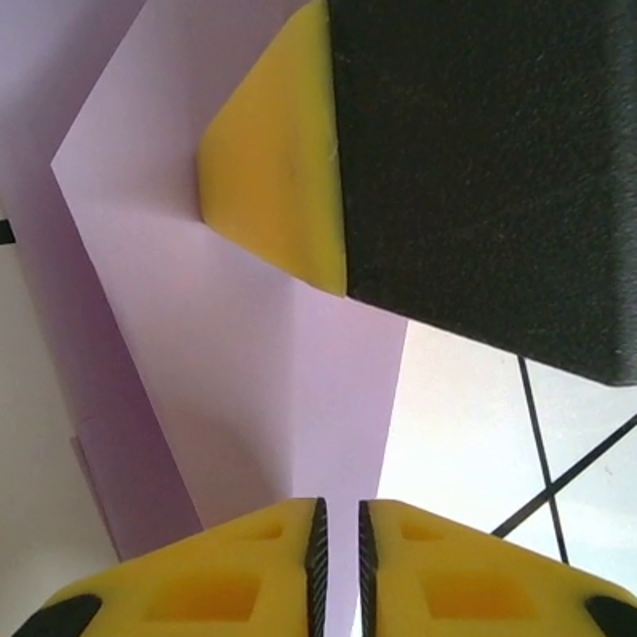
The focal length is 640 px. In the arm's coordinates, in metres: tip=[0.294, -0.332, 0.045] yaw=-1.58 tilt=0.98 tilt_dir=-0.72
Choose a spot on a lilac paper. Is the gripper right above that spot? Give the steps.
Lilac paper: at (268, 372)
Going straight down, the gripper lands at: (208, 508)
Error right in the image ≈ 0.013 m
Error up in the image ≈ 0.026 m
Image right, in the arm's axes = (cos(yaw), sin(yaw)) = (cos(-1.58), sin(-1.58)) = (-0.009, -1.000)
Image up, in the arm's axes = (-sin(yaw), cos(yaw)) = (1.000, -0.009)
Move = error right · image right + error up · image up = 0.013 · (-0.009, -1.000) + 0.026 · (1.000, -0.009) = (0.026, -0.013) m
New position = tip + move = (0.294, -0.332) + (0.026, -0.013) = (0.320, -0.345) m
Distance to move = √(0.026² + (-0.013)²) = 0.029 m
Lined up (within 0.02 m)? 0.029 ≥ 0.02, so no
